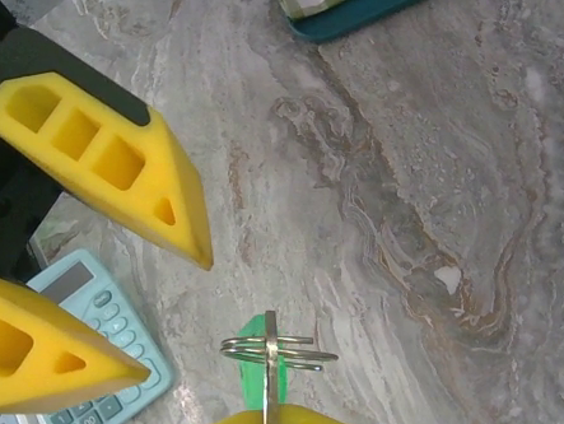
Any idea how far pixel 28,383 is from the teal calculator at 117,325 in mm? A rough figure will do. Approx. 328 mm
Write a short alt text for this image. Yellow gripper fingers above a calculator and a metal ring on a marbled countertop.
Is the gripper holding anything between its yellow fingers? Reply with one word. No
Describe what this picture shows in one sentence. Yellow gripper fingers reach in from the left over a grey marbled surface, with a light blue calculator beneath them, a metal ring with a green item and something yellow at the bottom, and part of a teal tray-like object at the top.
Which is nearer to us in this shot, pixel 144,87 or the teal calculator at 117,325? The teal calculator at 117,325
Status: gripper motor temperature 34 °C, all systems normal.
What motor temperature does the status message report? The gripper motor temperature is reported as 34 °C.
